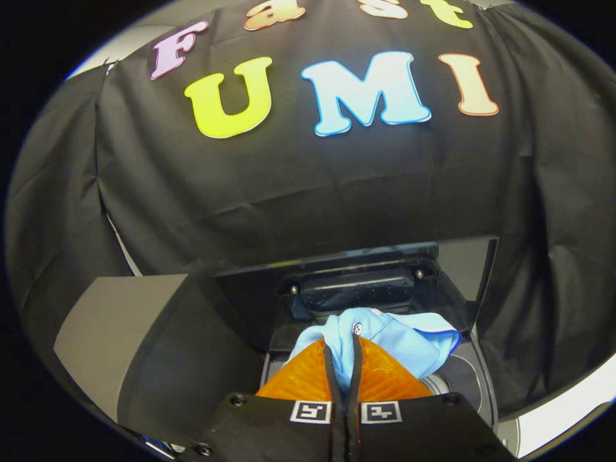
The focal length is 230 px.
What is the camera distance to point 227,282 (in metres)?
0.307

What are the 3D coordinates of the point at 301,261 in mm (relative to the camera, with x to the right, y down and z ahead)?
(-9, 41, 282)

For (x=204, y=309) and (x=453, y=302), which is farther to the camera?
(x=204, y=309)

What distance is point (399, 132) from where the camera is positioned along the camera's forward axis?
0.621 metres

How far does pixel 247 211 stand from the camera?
2.607 ft

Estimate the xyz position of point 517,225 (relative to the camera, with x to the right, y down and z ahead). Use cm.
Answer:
(82.3, -4.6, 65.9)

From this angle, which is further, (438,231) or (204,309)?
(438,231)

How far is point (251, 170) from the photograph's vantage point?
0.739m

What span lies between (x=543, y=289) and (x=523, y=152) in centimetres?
62.4

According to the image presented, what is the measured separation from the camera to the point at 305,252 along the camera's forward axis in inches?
33.49

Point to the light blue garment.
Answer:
(385,337)

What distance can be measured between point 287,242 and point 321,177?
0.937 ft

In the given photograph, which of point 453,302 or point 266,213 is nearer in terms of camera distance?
point 453,302

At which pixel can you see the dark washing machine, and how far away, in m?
(485, 401), 0.171 m

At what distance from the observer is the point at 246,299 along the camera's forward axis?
0.320 m

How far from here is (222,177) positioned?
74.5cm

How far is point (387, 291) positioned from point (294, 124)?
63.3 cm

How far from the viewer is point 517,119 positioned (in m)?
0.474

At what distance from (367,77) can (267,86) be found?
0.312m
